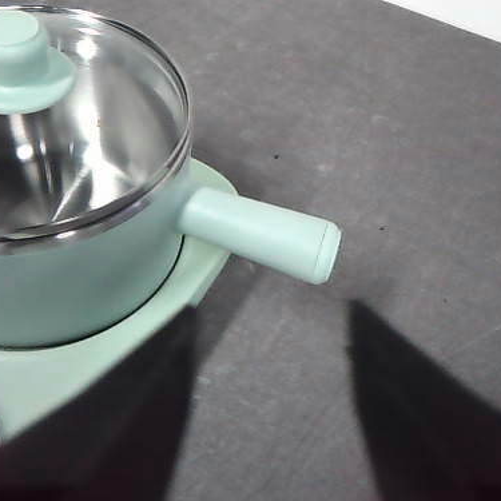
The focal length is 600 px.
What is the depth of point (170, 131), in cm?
29.3
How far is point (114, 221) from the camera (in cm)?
25.4
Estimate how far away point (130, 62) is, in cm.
31.7
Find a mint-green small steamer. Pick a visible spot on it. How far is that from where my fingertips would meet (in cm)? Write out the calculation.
Where the fingertips would meet: at (275, 322), depth ≈ 12.3 cm
Mint-green small steamer: at (12, 139), depth ≈ 28.4 cm
Ahead = object depth - fingertip depth = 28.4 - 12.3 = 16.1 cm
Right of the fingertips ≈ -12.2 cm
Down from the fingertips ≈ -4.8 cm
Straight-line distance = √(ahead² + right² + down²) = √(16.1² + (-12.2)² + (-4.8)²) = 20.8 cm
